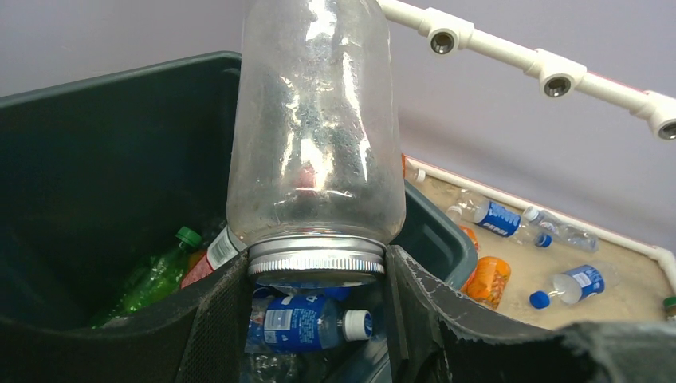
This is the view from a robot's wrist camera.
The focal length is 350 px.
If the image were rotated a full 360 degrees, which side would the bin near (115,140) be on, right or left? left
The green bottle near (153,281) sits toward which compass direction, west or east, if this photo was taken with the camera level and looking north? west
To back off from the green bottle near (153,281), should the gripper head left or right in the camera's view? right
